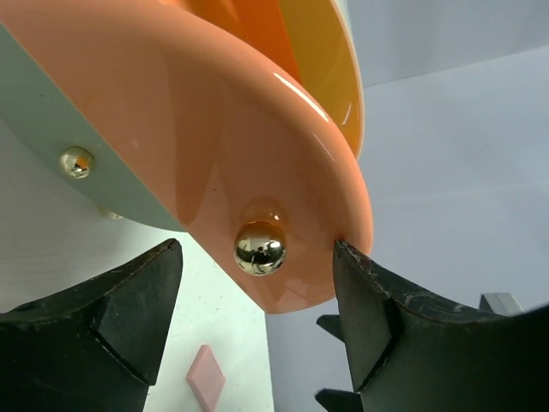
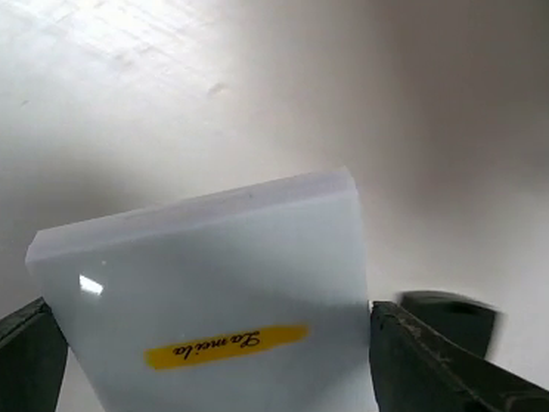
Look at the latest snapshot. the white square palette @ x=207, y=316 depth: 13.9 cm.
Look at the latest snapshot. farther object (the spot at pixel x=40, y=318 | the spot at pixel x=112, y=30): The spot at pixel x=112, y=30.
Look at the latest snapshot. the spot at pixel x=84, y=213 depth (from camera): 25.9 cm.
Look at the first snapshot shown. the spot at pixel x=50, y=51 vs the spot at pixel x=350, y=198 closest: The spot at pixel x=50, y=51.
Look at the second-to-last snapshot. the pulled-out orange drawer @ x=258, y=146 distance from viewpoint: 11.3 cm.
